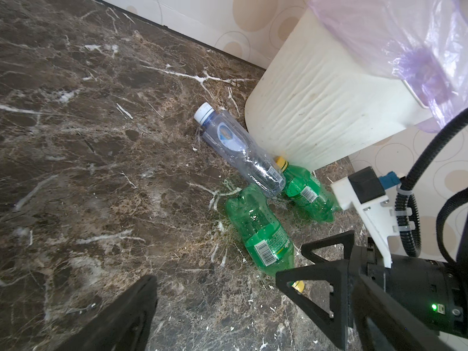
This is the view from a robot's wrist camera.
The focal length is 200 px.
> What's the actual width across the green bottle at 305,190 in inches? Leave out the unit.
2.3
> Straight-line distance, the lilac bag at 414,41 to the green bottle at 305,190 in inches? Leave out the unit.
9.2
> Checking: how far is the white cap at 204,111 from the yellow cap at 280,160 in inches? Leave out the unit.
6.1
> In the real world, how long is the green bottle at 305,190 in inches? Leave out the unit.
5.9
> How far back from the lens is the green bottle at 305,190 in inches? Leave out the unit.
14.2
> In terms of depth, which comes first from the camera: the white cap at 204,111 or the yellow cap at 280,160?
white cap
